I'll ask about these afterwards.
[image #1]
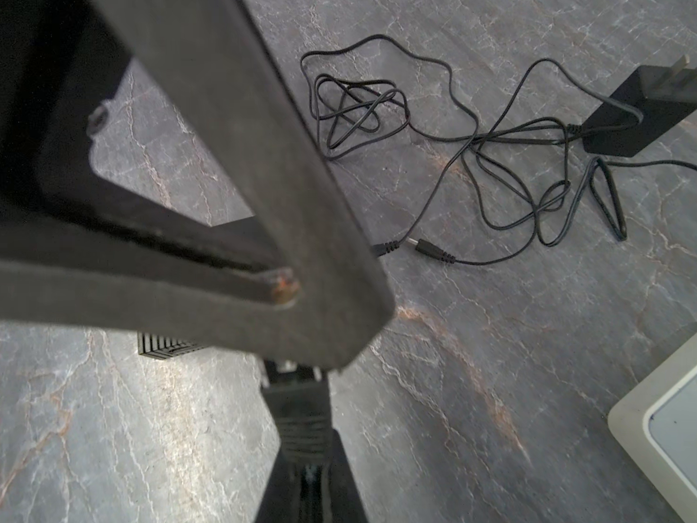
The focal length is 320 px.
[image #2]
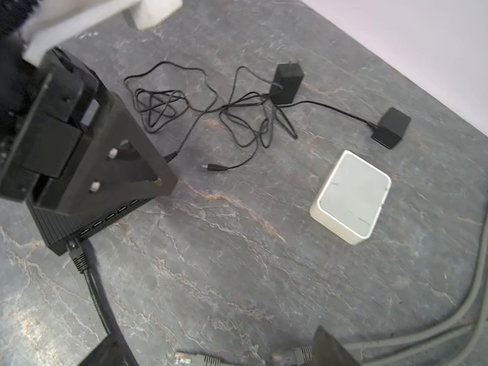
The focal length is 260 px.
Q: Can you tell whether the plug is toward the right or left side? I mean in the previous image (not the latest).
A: right
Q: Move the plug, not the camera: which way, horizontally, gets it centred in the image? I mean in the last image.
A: right
